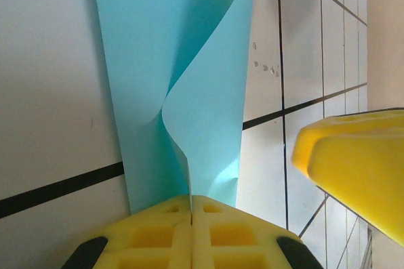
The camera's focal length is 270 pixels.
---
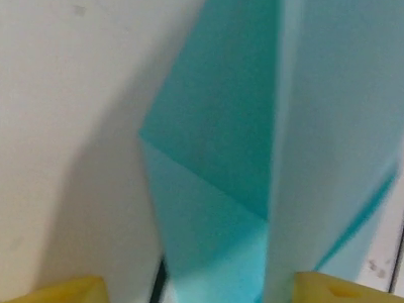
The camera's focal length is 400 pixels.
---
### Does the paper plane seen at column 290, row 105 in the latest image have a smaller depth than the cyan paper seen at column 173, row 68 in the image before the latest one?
No.

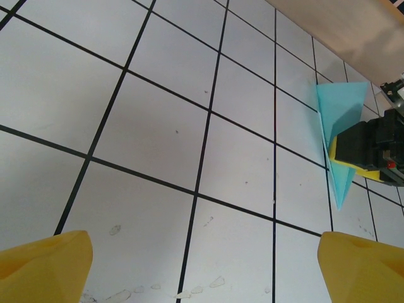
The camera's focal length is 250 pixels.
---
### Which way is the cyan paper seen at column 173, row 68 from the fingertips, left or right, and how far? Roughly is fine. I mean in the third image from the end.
Left by 6 millimeters.

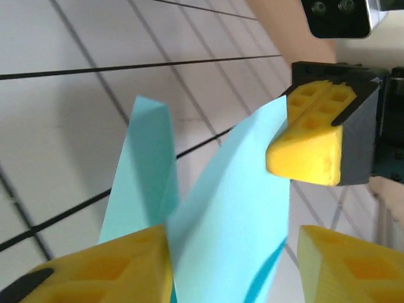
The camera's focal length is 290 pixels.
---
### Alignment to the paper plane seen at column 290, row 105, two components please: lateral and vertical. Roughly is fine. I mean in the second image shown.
Right by 27 millimeters and up by 32 millimeters.

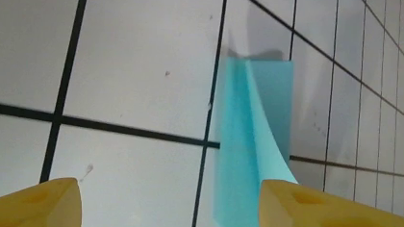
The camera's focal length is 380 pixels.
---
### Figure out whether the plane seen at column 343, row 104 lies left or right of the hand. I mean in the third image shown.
Right.

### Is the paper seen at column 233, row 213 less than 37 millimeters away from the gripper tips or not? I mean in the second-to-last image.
Yes.

